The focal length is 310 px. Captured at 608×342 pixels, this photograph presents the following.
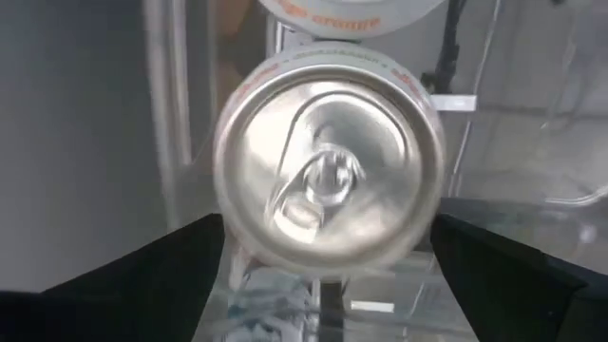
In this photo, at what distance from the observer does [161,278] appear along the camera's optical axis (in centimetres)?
6.3

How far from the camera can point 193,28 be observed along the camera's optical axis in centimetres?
17.5

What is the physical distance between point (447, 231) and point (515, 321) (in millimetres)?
30

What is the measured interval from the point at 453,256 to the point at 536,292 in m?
0.03

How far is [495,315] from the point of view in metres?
0.08

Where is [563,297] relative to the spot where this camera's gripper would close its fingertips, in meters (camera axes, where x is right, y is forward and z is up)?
(0.040, -0.050, -0.005)

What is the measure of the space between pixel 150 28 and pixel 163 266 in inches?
6.55

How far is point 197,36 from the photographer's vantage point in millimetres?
176

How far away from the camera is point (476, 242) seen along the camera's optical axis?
0.08 m

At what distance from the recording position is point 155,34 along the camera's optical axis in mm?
179

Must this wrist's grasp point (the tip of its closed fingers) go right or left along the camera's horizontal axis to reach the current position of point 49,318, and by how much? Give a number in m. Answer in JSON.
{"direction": "left", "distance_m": 0.043}

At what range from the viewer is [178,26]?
17.6cm

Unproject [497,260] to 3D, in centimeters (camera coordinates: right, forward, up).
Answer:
(4.8, 7.6, -2.2)

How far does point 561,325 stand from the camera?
0.06 metres

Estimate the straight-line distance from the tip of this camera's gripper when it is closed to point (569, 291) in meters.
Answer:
0.07

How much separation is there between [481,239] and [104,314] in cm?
8.7

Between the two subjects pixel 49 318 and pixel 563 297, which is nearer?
pixel 49 318

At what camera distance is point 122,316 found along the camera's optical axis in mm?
52

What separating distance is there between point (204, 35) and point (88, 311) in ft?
0.55

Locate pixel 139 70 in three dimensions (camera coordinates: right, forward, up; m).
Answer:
(-0.102, 0.186, 0.063)

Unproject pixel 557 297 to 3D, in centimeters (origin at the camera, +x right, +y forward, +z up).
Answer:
(5.0, 6.1, -2.5)
